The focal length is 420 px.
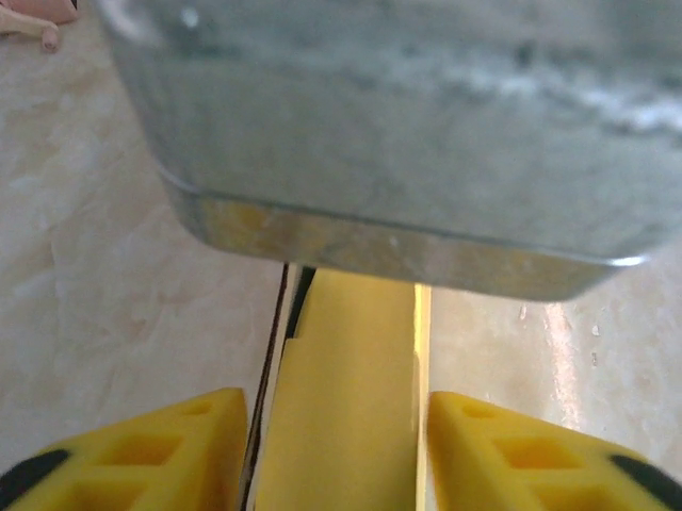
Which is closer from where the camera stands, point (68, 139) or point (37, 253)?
point (37, 253)

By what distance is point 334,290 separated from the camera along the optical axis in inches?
3.77

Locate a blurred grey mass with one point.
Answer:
(405, 139)

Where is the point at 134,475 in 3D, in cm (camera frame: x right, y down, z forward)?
(-2.8, 3.1, 5.9)

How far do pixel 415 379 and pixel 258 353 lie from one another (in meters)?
0.155

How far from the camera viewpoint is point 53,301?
0.243m

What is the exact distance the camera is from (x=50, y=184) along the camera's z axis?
28.5 centimetres

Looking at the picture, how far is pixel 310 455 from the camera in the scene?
79 mm

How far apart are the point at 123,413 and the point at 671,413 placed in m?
0.274

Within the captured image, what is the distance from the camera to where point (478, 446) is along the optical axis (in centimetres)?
6.7

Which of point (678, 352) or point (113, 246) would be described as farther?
point (113, 246)

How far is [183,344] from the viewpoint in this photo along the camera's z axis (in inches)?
9.01

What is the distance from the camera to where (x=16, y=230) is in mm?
268

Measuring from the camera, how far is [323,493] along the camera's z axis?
7.5 cm

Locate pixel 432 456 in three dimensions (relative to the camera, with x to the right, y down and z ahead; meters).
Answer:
(0.019, 0.039, 0.081)

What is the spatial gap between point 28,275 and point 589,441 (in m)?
0.293

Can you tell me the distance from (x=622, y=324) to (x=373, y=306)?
0.203 metres

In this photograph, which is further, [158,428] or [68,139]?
[68,139]
